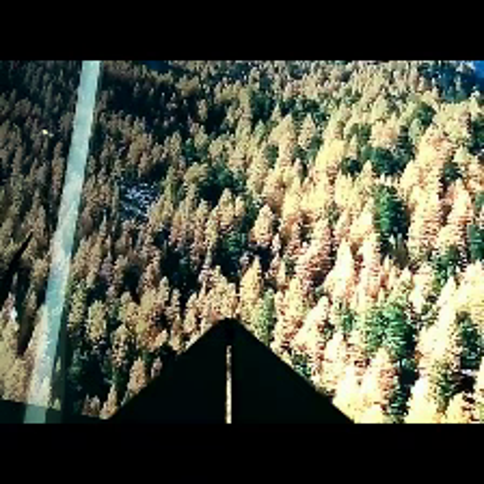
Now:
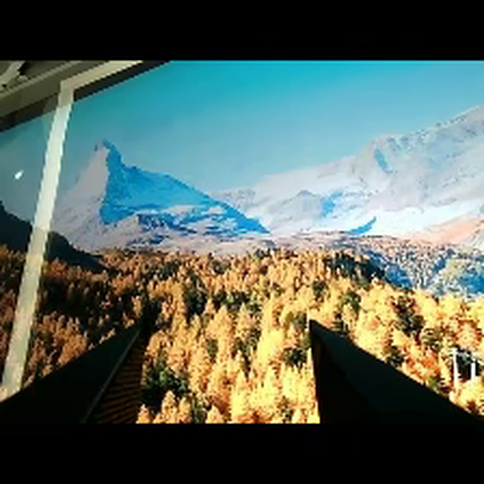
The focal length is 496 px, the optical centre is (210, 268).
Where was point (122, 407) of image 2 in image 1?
on the gripper
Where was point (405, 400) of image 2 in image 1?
on the gripper
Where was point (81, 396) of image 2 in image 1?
on the gripper
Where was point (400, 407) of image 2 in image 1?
on the gripper
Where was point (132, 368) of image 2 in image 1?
on the gripper
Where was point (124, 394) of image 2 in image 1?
on the gripper
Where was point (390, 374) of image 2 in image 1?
on the gripper
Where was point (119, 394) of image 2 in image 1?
on the gripper
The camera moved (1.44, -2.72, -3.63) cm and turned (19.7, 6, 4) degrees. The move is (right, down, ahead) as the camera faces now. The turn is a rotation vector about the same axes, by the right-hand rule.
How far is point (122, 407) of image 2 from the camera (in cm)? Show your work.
Match in image 1: it moves with the camera, so can't triangulate
Estimated depth: about 13.7 cm
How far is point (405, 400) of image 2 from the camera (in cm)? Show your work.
Match in image 1: it moves with the camera, so can't triangulate
Estimated depth: about 11.0 cm
